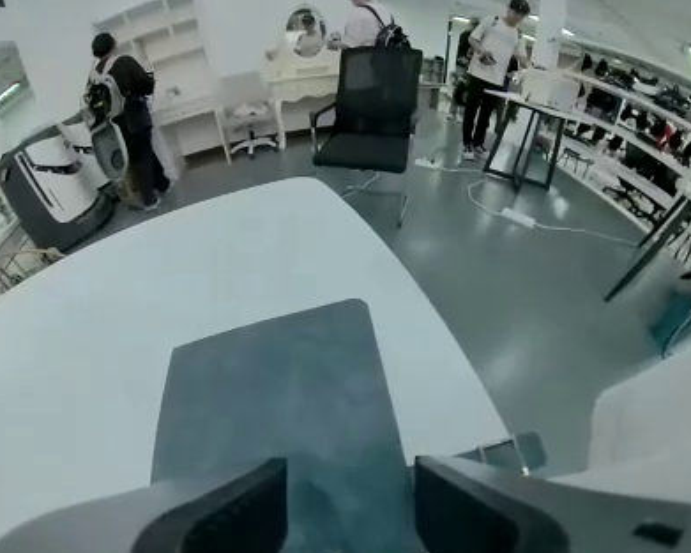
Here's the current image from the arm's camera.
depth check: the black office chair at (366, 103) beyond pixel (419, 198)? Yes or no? No
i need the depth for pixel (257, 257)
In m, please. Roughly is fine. 0.26 m
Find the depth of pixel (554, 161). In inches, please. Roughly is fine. 77 in
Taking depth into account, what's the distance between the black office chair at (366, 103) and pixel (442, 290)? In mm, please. 1178 mm
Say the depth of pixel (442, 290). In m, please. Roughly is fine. 1.31 m
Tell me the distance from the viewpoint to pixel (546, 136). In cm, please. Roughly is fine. 285 cm
